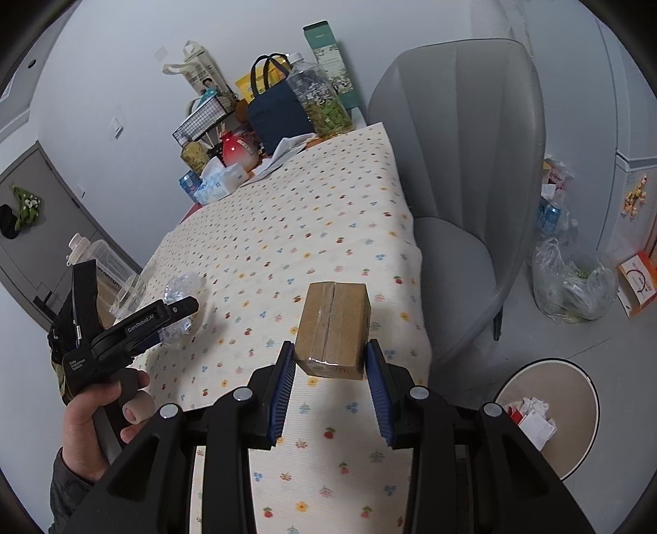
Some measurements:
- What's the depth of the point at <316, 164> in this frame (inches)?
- 16.6 inches.
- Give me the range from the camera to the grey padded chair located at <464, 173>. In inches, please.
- 18.6 inches.
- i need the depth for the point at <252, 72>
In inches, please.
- 19.3 inches.
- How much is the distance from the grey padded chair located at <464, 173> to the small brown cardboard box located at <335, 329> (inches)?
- 21.1 inches.
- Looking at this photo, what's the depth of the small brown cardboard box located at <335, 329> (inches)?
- 4.8 inches.
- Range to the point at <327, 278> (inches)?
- 8.7 inches.
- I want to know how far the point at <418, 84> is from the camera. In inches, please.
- 16.8 inches.
